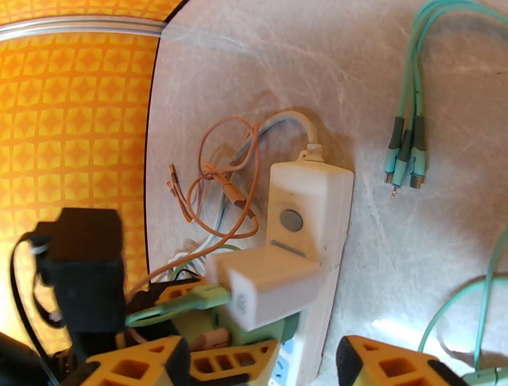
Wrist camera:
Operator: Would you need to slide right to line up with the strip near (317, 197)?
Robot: yes
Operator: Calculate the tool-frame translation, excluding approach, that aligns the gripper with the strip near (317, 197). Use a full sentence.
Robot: The in-plane displacement from the gripper axis to the strip near (317, 197) amounts to 2.8 centimeters to the right and 2.1 centimeters up.
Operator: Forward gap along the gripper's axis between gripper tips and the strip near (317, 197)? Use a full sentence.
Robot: To be level with the strip near (317, 197), the gripper must still advance 7.8 centimeters.
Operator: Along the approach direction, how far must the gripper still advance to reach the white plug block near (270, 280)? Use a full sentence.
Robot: The fingertips would draw level with the white plug block near (270, 280) after a forward move of 4.1 centimeters.
